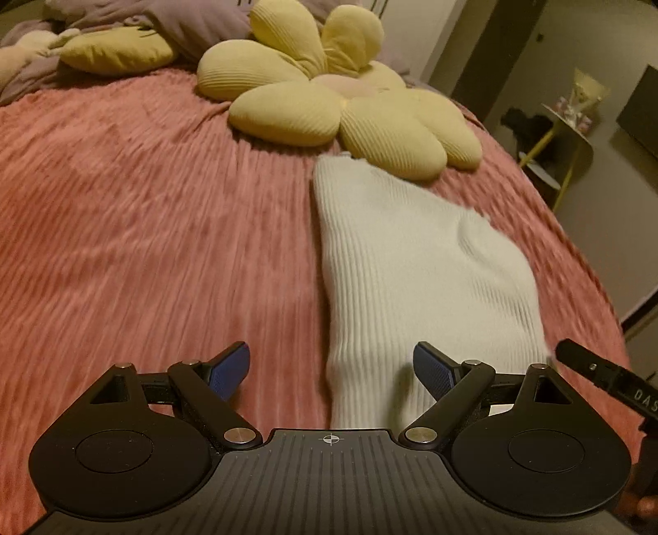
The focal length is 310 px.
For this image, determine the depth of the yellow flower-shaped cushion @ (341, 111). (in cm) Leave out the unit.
39

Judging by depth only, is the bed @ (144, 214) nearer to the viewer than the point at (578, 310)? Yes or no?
Yes

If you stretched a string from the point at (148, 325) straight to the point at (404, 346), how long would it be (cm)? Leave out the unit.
16

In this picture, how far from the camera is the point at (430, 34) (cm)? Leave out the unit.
144

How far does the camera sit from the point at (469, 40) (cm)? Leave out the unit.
259

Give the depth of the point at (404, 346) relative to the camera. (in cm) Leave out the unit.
17

